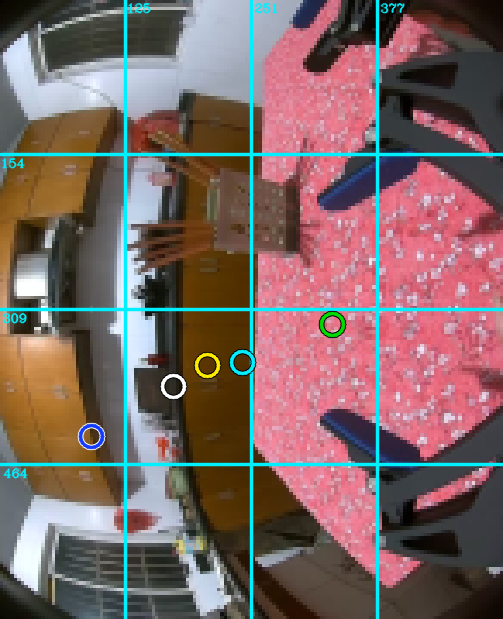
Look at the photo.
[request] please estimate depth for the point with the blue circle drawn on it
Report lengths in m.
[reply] about 1.35 metres
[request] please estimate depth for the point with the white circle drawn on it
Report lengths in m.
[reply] about 1.44 metres
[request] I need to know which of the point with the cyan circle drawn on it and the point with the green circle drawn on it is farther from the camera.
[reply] the point with the cyan circle drawn on it
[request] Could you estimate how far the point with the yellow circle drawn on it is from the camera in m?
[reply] about 1.49 metres
